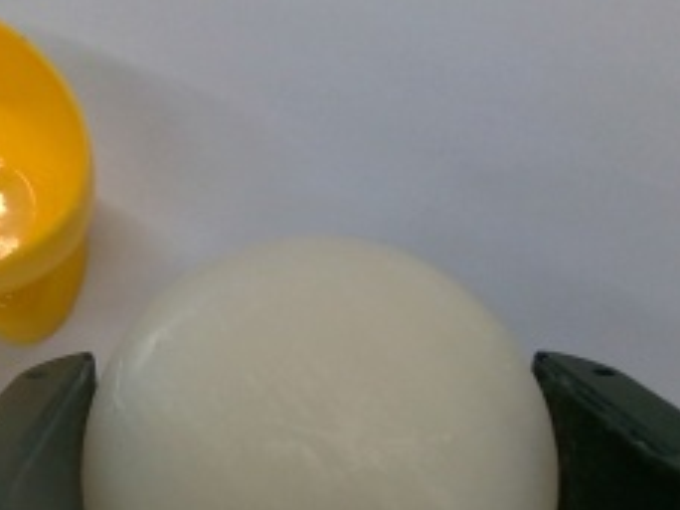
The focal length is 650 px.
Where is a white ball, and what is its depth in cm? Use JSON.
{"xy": [320, 442], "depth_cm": 7.7}
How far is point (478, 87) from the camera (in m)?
0.199
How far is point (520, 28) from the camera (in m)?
0.204
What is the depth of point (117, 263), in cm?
19.5
